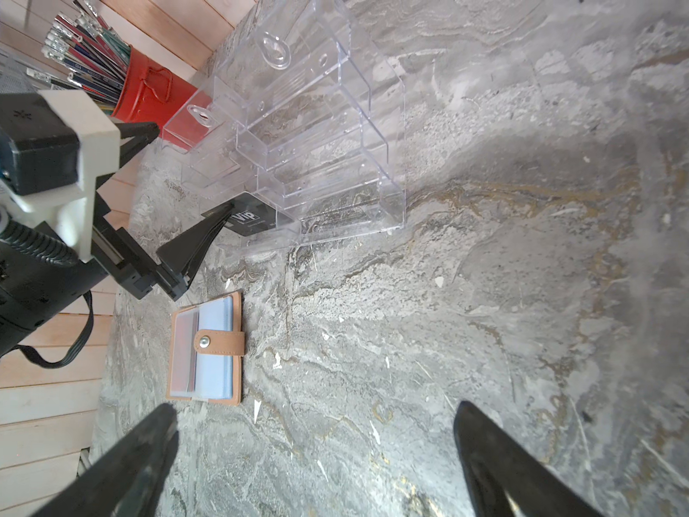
Tell me which of point (x=636, y=430) and point (x=468, y=468) sits nearer to the lens.
point (x=468, y=468)

dist point (x=624, y=425) to point (x=262, y=345)? Answer in inches. Digits only.
10

Can you tell how far point (x=262, y=345) is from the camera? Answer in inches. Digits only.
11

I need to know if point (x=16, y=435) is closer than 40 inches to the camera. Yes or no?
yes

